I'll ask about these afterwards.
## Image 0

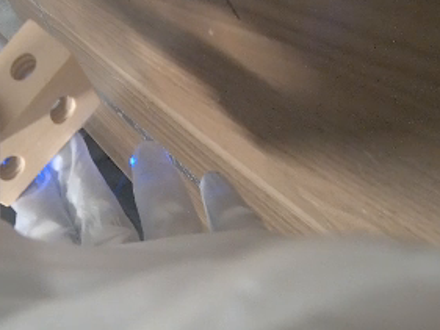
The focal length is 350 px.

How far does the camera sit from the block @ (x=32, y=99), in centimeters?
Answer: 11.7
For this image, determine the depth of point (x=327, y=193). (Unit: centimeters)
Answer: 20.6
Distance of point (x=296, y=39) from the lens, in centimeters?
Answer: 16.2
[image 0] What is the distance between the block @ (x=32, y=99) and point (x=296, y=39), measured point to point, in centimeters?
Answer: 10.6
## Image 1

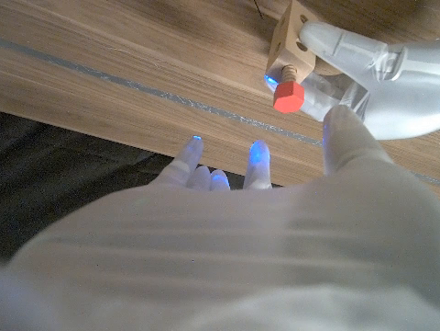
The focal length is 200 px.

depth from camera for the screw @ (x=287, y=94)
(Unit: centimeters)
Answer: 15.9
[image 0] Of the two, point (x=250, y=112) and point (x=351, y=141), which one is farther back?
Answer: point (x=250, y=112)
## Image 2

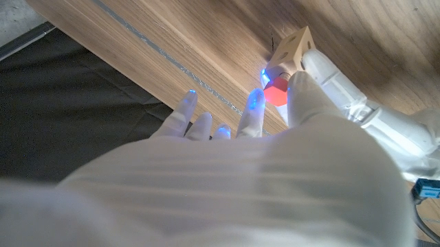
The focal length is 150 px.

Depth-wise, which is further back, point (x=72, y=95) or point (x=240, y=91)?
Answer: point (x=72, y=95)
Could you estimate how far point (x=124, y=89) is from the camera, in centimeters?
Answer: 53.6
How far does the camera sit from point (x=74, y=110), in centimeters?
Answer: 47.9
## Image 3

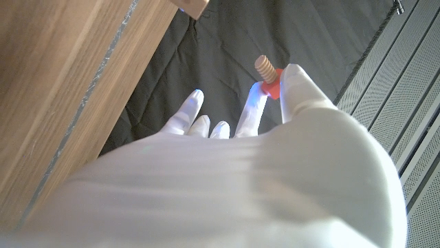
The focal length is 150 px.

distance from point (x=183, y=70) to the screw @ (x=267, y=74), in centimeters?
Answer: 47.9
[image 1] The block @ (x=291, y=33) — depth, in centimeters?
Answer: 16.1
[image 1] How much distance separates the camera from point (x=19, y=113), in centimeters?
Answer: 54.6
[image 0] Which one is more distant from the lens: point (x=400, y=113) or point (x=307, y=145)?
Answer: point (x=307, y=145)
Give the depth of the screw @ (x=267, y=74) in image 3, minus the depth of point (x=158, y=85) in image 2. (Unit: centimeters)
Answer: -35.9
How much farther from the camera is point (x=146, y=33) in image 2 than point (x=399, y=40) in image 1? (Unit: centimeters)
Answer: 10.1
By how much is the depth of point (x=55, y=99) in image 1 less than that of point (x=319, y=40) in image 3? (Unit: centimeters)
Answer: 22.2
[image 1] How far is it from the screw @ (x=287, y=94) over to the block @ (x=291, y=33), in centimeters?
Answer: 4.6
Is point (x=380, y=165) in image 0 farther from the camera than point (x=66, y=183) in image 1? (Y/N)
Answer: N
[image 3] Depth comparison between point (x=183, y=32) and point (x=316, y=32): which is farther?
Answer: point (x=316, y=32)
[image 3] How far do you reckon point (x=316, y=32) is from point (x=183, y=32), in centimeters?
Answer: 57.9
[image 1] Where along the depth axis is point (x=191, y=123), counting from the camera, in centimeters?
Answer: 45.9
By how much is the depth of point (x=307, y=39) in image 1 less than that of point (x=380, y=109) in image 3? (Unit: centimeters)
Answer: 124.4
